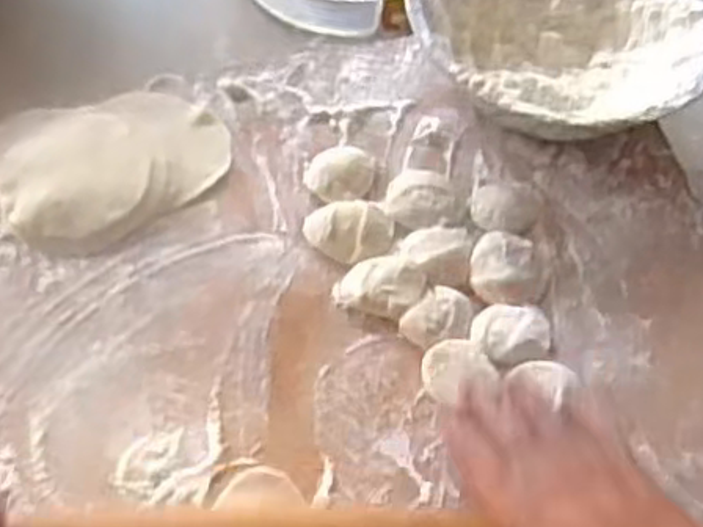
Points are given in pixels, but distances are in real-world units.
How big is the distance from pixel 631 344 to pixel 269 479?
0.18m

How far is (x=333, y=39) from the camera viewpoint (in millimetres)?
591

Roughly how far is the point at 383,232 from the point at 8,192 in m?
0.18

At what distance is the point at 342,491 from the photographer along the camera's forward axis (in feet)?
1.38

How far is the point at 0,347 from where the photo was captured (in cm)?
45.2

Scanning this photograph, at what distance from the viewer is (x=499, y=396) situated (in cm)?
41.9

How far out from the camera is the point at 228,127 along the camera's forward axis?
1.721 ft

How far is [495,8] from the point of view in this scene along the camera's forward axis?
546mm

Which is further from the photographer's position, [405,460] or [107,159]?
[107,159]

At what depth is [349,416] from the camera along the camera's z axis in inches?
17.36

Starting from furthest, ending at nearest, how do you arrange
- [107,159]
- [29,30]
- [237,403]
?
[29,30] → [107,159] → [237,403]

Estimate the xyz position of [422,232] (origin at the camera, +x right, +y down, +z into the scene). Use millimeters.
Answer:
(35, -15, 486)

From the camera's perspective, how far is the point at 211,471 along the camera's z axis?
42.3 cm

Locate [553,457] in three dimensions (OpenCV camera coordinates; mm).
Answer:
(83, 79, 401)

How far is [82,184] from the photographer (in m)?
0.49

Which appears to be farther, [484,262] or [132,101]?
[132,101]

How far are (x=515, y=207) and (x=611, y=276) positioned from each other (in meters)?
0.06

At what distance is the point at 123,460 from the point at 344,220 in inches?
6.03

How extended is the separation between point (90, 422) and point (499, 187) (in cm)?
22.9

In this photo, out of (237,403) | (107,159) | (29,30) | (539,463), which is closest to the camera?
(539,463)

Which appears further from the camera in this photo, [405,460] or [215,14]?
[215,14]

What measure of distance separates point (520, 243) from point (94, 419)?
0.21 m

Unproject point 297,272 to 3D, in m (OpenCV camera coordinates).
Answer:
(-0.026, 0.004, 0.480)
